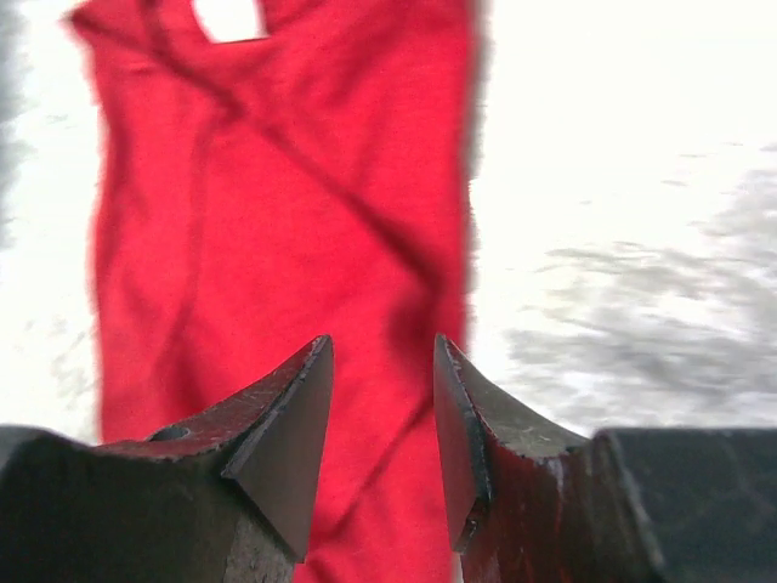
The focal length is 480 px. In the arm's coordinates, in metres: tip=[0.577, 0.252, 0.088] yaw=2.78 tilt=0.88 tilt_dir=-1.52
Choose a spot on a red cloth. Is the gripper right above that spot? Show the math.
Red cloth: pixel (284, 201)
Going straight down, the gripper lands at: (456, 318)
Offset right in the picture ≈ -0.087 m
Offset up in the picture ≈ 0.054 m
Picture right, in the arm's axes = (cos(yaw), sin(yaw)) = (cos(2.78), sin(2.78)) = (-0.935, 0.354)
Picture up, in the arm's axes = (-sin(yaw), cos(yaw)) = (-0.354, -0.935)
Move = offset right * picture right + offset up * picture up = -0.087 * (-0.935, 0.354) + 0.054 * (-0.354, -0.935) = (0.062, -0.081) m
New position = tip + move = (0.577, 0.252) + (0.062, -0.081) = (0.639, 0.171) m
Length of the move = sqrt(0.062^2 + (-0.081)^2) = 0.102 m
Lined up (within 0.02 m)? 0.102 >= 0.02, so no
